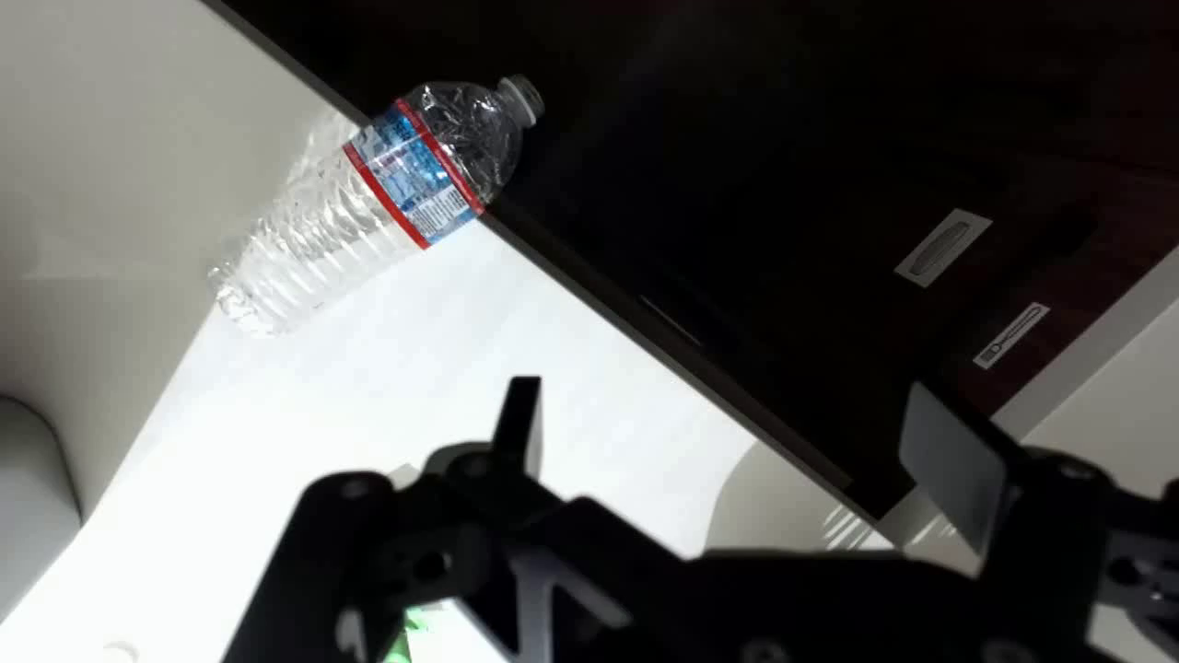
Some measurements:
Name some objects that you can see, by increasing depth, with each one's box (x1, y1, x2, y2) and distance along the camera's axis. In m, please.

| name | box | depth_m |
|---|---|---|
| clear plastic water bottle | [209, 76, 543, 337] | 0.337 |
| white cylindrical object | [0, 397, 81, 620] | 0.399 |
| dark wooden cabinet | [210, 0, 1179, 516] | 1.050 |

